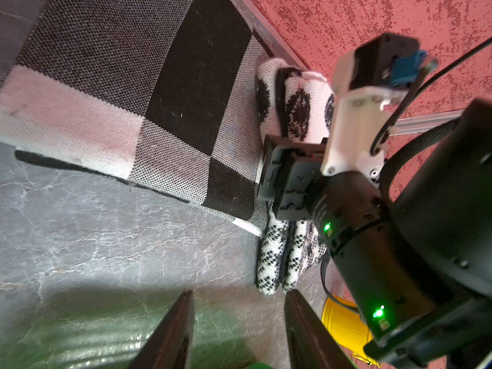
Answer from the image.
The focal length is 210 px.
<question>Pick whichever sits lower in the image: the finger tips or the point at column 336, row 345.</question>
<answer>In the image, the point at column 336, row 345 appears lower than the finger tips.</answer>
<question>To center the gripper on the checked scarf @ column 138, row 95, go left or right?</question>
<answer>Easy: left.</answer>
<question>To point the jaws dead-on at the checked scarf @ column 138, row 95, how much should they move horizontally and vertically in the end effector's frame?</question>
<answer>You'd move 0.087 metres left and 0.070 metres up.</answer>
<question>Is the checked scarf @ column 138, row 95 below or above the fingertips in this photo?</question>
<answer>In the photo, the checked scarf @ column 138, row 95 is above the fingertips.</answer>
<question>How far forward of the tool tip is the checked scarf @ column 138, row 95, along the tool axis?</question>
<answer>Roughly 0.127 metres ahead of the tips.</answer>
